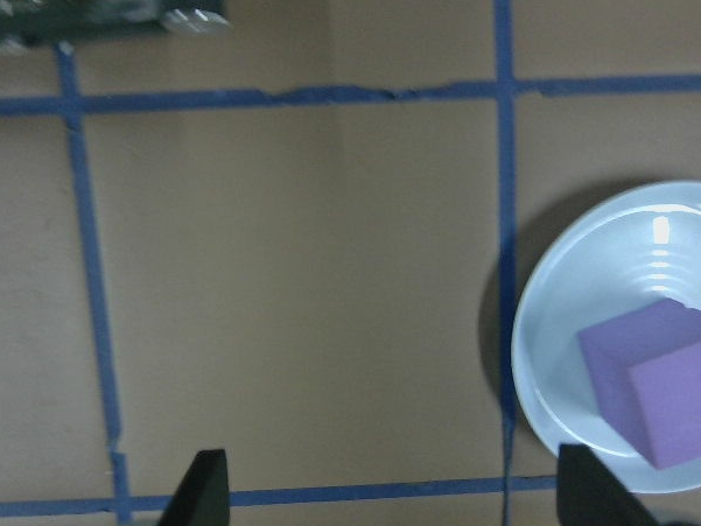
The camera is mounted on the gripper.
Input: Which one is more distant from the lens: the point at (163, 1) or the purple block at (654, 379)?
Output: the purple block at (654, 379)
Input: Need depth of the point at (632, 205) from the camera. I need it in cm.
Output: 33 centimetres
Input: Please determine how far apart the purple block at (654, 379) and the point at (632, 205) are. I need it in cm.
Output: 10 centimetres
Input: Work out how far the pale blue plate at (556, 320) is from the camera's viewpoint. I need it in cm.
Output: 34 centimetres
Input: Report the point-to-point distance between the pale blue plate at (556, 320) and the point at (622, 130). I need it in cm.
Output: 12 centimetres
